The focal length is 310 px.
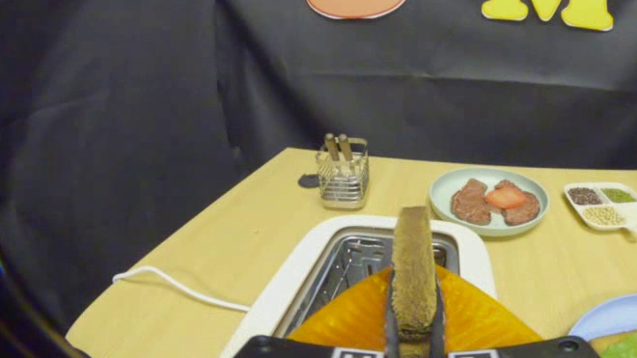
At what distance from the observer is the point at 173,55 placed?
0.69m

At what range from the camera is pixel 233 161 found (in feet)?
3.12

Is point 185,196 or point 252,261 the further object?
point 185,196

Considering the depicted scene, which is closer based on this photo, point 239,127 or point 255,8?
point 255,8

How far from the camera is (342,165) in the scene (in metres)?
0.48

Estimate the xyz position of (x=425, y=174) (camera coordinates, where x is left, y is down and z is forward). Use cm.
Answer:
(-21.7, -0.9, 61.0)

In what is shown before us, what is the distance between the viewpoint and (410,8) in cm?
60.4

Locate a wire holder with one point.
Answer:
(343,176)

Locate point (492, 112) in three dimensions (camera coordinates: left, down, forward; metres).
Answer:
(-0.411, -0.179, 0.640)

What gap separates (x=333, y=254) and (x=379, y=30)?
666mm

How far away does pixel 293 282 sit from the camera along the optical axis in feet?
0.51

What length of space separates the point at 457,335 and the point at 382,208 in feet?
1.43

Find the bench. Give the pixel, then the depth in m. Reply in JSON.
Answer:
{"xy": [225, 232], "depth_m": 0.479}

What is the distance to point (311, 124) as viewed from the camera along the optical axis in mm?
835

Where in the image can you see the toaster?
(370,261)

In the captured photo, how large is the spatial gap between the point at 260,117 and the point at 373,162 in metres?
0.38

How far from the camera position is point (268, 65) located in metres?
0.78

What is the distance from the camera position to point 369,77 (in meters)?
0.72

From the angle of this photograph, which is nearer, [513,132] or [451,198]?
[451,198]

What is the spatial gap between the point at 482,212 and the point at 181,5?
0.88 m

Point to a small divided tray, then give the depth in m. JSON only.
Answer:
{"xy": [611, 205], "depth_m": 0.354}
